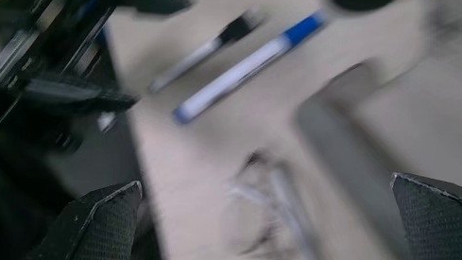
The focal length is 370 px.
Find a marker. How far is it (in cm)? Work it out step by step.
Location: (282, 43)
Edge pixels: (175, 119), (321, 15)
Size in pixels = √((321 - 175)² + (119 - 15)²) = 179 px
Actual size ≈ 13.6 cm
Distance from the camera = focal length × actual size / size in pixels = 370 × 13.6 / 179 = 28.1 cm
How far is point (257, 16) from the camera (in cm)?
32.4
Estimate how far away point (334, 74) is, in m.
0.247
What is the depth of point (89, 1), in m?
0.246
